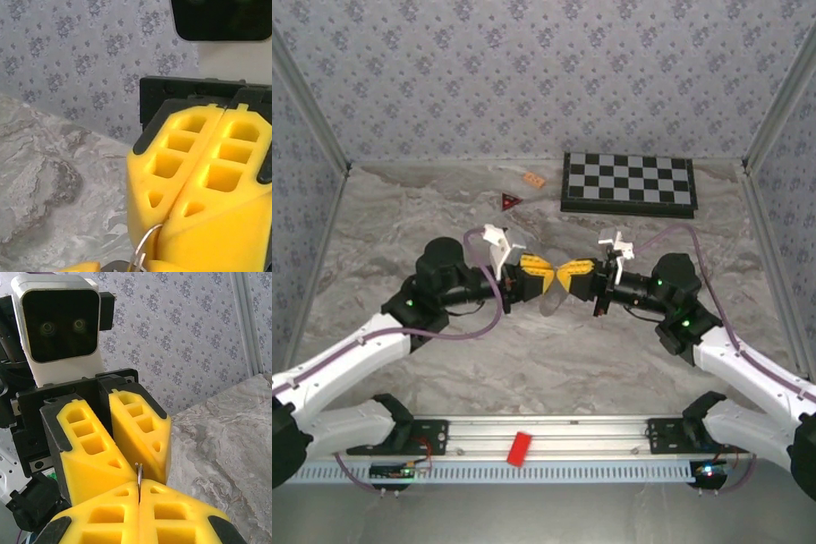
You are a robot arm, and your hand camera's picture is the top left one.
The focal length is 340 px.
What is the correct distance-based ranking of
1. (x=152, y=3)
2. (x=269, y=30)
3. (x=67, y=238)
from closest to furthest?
(x=269, y=30) → (x=67, y=238) → (x=152, y=3)

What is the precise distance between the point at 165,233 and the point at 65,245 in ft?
1.24

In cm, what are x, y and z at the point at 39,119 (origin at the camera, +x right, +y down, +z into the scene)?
(-19.9, -3.3, 68.2)

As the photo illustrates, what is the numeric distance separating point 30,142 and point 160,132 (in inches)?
20.56

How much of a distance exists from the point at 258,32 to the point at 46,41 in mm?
676

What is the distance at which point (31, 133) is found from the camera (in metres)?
0.63

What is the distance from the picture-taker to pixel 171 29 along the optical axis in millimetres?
662

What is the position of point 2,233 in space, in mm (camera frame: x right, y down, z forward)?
(-175, 127, 421)

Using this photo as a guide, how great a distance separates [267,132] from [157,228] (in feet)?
0.17

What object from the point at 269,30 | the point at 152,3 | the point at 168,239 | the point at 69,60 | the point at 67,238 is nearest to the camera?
the point at 168,239

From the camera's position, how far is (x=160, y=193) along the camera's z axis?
0.10 metres

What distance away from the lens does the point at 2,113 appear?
660mm

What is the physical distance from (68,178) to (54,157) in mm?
59

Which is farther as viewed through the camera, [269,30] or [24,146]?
[24,146]

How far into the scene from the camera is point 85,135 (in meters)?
0.68

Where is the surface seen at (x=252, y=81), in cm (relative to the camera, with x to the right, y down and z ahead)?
(5.1, -2.4, 15.2)

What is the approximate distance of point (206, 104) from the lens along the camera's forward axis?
0.452ft

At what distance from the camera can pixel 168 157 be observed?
0.377 feet

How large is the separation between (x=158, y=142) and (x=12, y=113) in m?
0.61

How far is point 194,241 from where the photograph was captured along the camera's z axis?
0.09 m

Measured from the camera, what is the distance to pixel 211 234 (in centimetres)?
9.3

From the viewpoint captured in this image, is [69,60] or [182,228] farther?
[69,60]

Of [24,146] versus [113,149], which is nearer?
[24,146]
